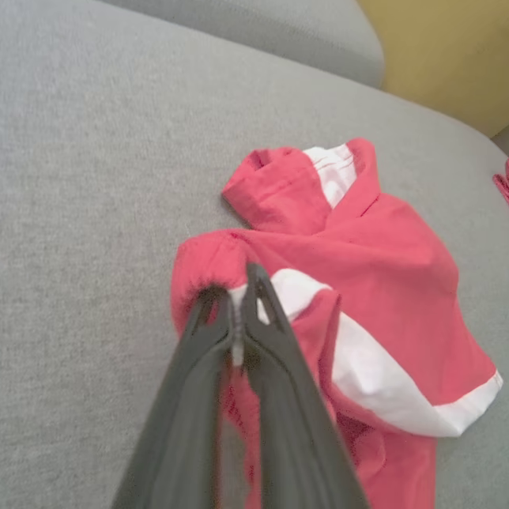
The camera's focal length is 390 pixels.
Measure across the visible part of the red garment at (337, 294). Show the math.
Actual size ≈ 21.3 cm
Edge pixels: (224, 190), (473, 419)
Size in pixels = √((473 − 224)² + (419 − 190)²) = 338 px
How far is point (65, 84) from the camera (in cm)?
24.0
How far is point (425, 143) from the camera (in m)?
0.458
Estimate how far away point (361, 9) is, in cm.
80.4
